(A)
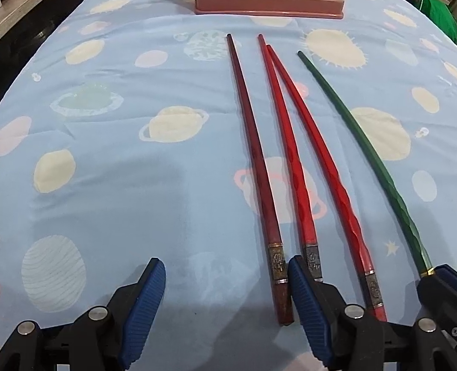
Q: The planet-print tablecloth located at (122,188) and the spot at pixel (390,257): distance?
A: 16 centimetres
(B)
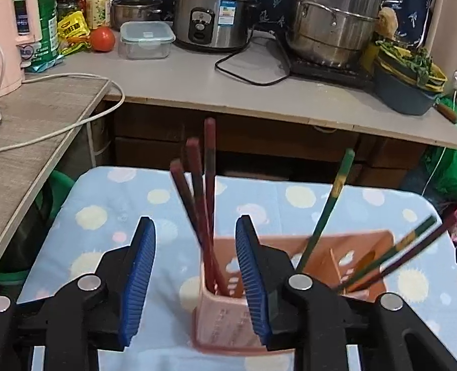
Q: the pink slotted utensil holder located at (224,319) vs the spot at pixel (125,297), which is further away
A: The pink slotted utensil holder located at (224,319)
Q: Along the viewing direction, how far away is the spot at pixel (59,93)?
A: 54 centimetres
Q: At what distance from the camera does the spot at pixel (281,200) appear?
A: 50 centimetres
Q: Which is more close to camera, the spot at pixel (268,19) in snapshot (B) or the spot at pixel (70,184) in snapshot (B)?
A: The spot at pixel (70,184) in snapshot (B)
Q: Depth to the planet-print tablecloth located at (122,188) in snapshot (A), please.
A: 14 centimetres
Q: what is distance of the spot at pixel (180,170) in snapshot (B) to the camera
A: 21 centimetres
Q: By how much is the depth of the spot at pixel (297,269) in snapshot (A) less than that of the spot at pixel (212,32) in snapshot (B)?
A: 69 centimetres
